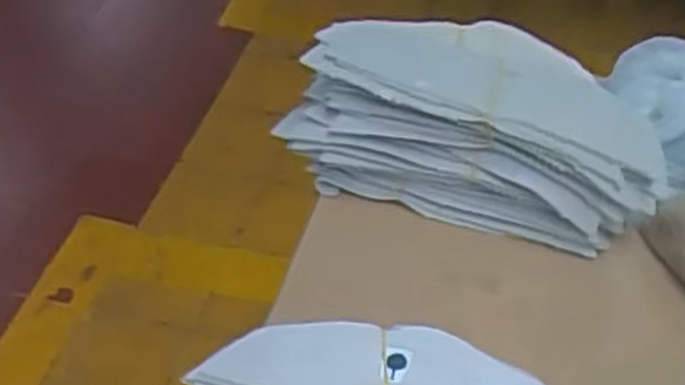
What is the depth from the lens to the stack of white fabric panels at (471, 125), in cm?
57.7
